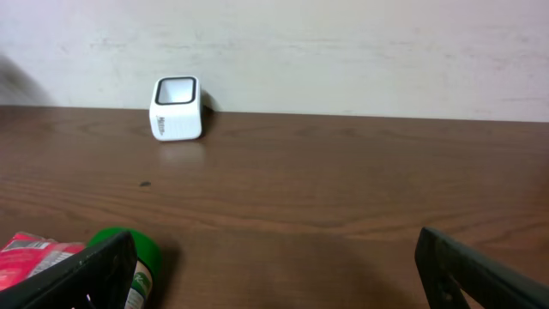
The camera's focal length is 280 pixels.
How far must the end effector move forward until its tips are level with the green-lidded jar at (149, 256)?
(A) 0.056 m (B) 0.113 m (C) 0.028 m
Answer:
B
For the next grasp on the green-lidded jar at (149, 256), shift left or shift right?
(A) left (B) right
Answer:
A
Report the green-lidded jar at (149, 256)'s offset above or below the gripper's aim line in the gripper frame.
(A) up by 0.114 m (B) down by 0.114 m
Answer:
B
